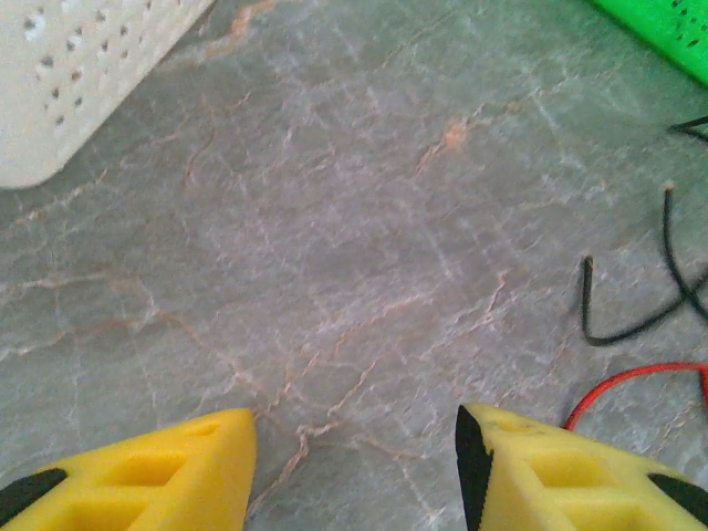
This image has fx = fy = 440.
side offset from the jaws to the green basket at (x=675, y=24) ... 19 centimeters right
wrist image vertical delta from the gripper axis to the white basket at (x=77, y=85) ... 6 centimeters up
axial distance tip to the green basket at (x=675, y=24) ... 23 centimeters
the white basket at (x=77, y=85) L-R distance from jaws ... 9 centimeters left
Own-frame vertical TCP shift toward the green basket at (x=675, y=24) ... up
